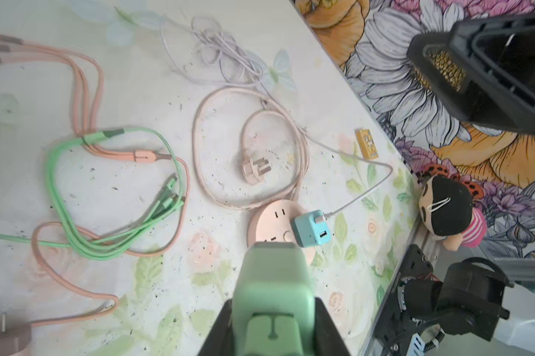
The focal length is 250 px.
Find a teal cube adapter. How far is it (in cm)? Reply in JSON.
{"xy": [310, 229], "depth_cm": 31.8}
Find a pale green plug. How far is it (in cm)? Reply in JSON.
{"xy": [273, 305], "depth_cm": 7.5}
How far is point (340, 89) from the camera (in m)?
0.536
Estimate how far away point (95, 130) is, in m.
0.295
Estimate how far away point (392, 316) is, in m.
0.425
